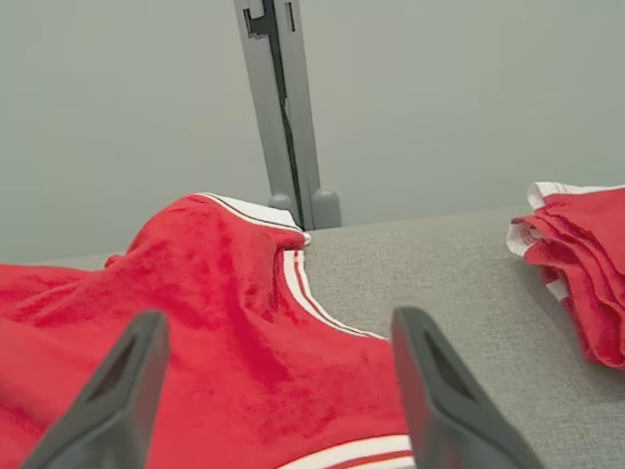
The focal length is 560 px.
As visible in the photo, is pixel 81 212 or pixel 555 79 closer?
pixel 555 79

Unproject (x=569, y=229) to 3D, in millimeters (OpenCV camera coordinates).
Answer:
(156, -2, 360)

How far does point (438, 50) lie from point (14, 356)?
650 mm

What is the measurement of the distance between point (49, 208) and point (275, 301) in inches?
25.46

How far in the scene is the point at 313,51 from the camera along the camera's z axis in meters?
0.781

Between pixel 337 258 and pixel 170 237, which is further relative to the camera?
pixel 337 258

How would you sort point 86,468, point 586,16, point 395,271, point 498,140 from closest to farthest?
point 86,468
point 395,271
point 586,16
point 498,140

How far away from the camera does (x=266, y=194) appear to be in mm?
878

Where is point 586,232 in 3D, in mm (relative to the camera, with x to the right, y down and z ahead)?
(160, 0, 347)

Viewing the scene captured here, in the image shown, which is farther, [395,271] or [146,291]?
[395,271]

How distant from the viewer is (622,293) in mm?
304

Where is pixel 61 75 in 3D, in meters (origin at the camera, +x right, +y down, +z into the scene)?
(-0.356, -0.225, 0.786)

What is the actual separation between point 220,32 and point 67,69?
224 millimetres

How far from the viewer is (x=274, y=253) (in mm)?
414

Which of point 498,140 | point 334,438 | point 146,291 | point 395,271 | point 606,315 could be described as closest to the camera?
point 334,438

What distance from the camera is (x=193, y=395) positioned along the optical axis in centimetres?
31.5

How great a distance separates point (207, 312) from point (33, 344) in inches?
4.63

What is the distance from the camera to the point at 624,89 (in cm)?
80.1

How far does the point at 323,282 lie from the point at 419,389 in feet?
1.087

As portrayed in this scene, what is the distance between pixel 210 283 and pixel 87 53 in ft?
1.766

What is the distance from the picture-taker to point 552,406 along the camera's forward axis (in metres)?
0.295

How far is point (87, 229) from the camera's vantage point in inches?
35.56

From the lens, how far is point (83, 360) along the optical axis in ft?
1.146
